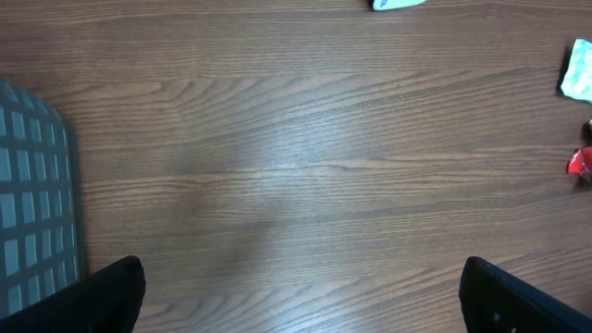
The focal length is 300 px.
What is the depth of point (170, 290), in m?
0.381
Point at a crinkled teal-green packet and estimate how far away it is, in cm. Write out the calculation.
Position in the image: (576, 86)
Opposite edges: (576, 42), (576, 98)
Apparent span = 98 - 42 = 56 px
Real span ≈ 8.7 cm
Depth = focal length · real span / apparent span = 300 · 8.7 / 56 = 46.6 cm
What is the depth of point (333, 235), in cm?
41.1
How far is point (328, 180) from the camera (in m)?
0.412
